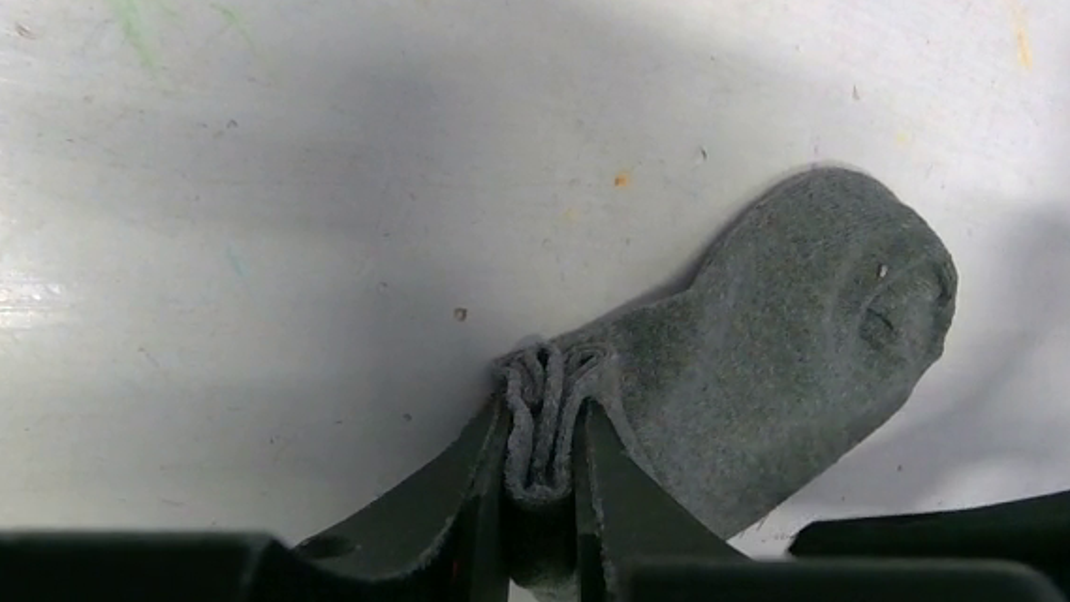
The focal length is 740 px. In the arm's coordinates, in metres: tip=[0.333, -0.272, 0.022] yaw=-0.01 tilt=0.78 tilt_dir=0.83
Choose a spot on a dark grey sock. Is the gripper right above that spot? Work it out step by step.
Dark grey sock: at (741, 382)
Spot straight below the gripper: (549, 413)
Error right in the picture ≈ 0.059 m
Error up in the picture ≈ -0.008 m (as if seen from straight overhead; perspective puts the point's pixel above the landing spot)
Picture right, in the arm's axes = (cos(yaw), sin(yaw)) = (cos(-0.01), sin(-0.01)) = (1.000, -0.010)
Picture up, in the arm's axes = (-sin(yaw), cos(yaw)) = (0.010, 1.000)
Move = error right * picture right + error up * picture up = 0.059 * (1.000, -0.010) + (-0.008) * (0.010, 1.000) = (0.059, -0.009) m
Target = tip + move = (0.333, -0.272) + (0.059, -0.009) = (0.392, -0.281) m
Length of the move = sqrt(0.059^2 + (-0.009)^2) = 0.060 m
Lined up (within 0.02 m)? 0.060 >= 0.02, so no
